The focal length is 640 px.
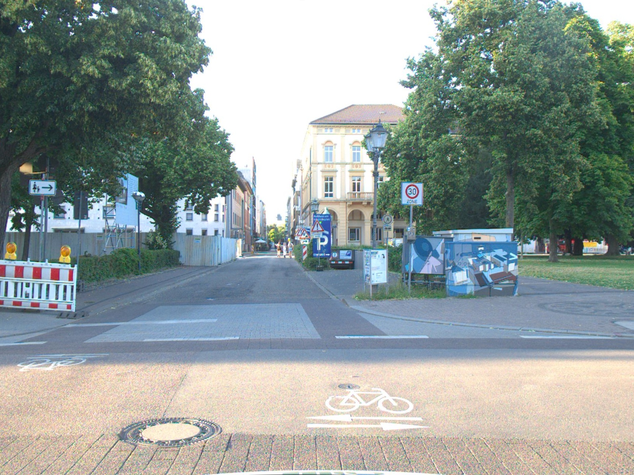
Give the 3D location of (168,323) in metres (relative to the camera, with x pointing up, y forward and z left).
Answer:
(-1.59, 12.28, 2.87)

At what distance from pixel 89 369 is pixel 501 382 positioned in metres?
4.59

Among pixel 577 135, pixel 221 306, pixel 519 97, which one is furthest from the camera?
pixel 577 135

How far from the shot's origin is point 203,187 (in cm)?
4553

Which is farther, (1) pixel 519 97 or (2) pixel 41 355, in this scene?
(1) pixel 519 97

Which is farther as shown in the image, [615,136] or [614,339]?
[615,136]

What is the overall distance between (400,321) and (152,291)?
442 inches

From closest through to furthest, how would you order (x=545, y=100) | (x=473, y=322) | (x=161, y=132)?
(x=473, y=322), (x=161, y=132), (x=545, y=100)

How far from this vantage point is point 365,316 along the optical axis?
13283mm

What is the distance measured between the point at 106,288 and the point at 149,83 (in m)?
9.21

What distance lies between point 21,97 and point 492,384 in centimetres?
1489

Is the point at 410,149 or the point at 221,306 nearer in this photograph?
the point at 221,306

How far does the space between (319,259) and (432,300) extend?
23.4 meters

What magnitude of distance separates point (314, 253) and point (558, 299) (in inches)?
956

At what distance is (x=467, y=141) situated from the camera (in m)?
32.7

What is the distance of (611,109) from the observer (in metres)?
35.3

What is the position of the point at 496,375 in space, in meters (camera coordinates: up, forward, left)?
(-1.43, 7.04, -1.95)

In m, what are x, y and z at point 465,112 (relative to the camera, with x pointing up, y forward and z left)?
(5.18, 27.99, -6.46)

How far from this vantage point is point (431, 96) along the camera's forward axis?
93.8 feet

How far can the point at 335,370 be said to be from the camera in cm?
722

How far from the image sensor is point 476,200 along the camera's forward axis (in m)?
57.1

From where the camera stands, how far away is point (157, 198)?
133 ft

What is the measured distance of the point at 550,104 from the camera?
28.2m
